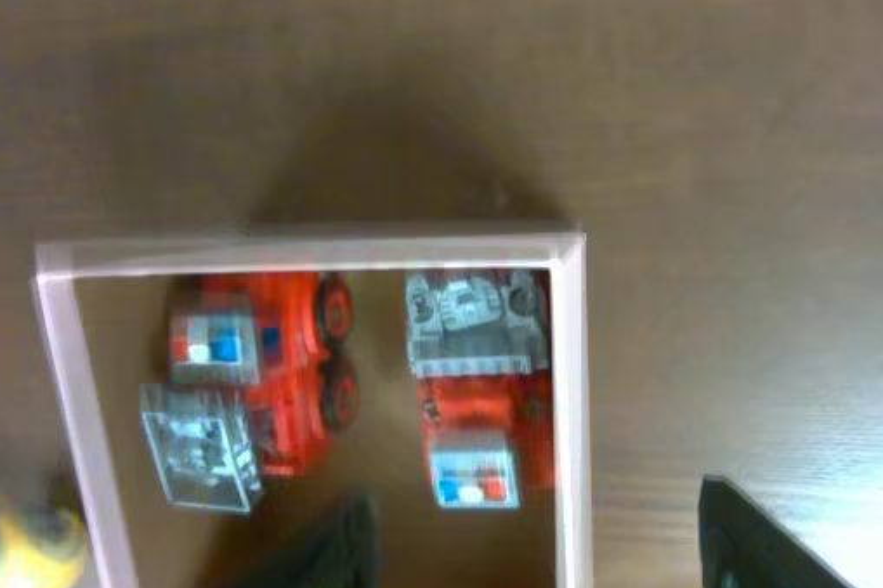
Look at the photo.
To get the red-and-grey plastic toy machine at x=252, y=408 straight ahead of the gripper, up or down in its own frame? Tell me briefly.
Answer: Move down.
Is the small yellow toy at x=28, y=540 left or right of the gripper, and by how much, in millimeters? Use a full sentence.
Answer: To line the gripper up with the small yellow toy at x=28, y=540, it needs to move 278 mm left.
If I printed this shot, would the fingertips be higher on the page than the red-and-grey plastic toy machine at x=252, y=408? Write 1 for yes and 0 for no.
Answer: 0.
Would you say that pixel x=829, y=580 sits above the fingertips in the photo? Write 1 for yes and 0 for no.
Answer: 0.
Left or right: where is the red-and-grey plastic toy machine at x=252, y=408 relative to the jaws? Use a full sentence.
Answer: The red-and-grey plastic toy machine at x=252, y=408 is positioned to the gripper's left.
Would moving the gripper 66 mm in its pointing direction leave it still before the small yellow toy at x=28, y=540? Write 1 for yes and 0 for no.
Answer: 1
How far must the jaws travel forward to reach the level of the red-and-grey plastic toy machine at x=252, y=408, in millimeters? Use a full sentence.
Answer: The remaining forward travel before the fingers are even with the red-and-grey plastic toy machine at x=252, y=408 is 120 mm.
